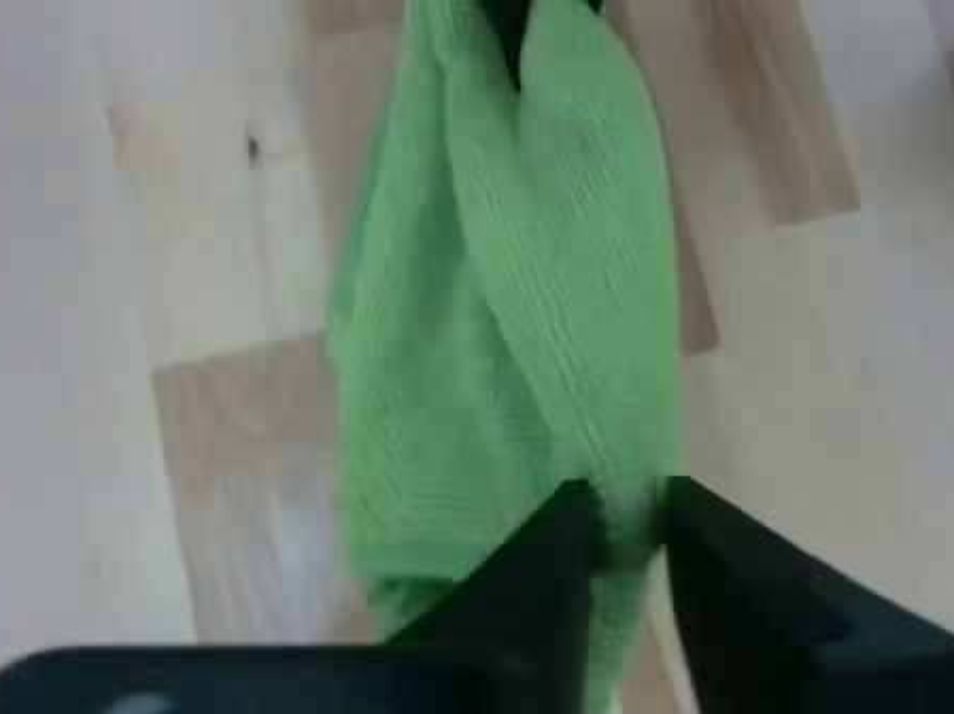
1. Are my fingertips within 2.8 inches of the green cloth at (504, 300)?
yes
